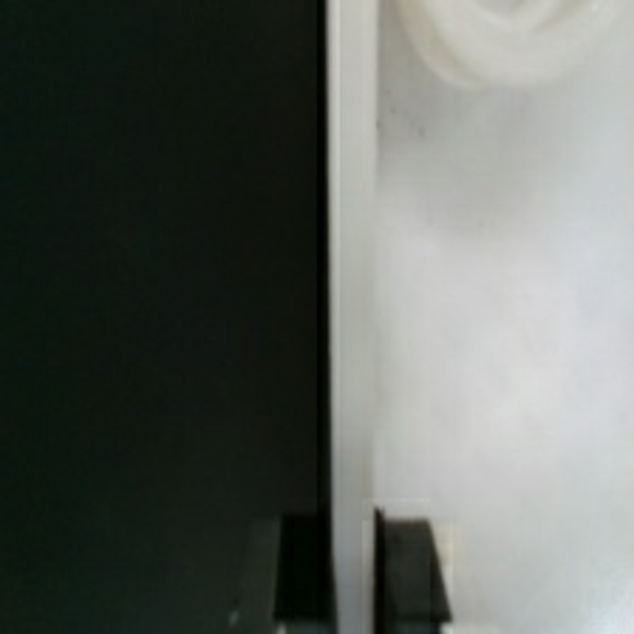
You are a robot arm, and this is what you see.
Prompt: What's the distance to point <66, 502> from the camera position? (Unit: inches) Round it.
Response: 5 inches

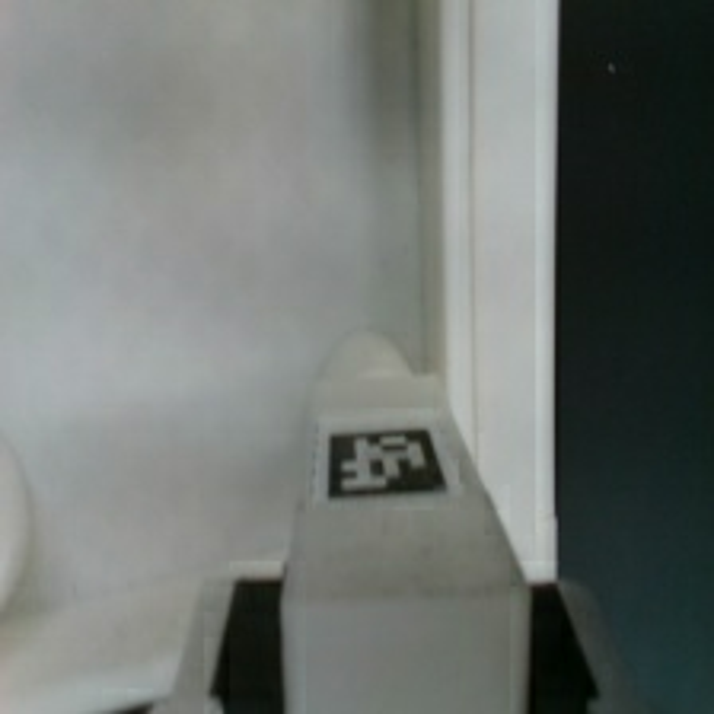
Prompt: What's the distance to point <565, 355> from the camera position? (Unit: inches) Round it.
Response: 6 inches

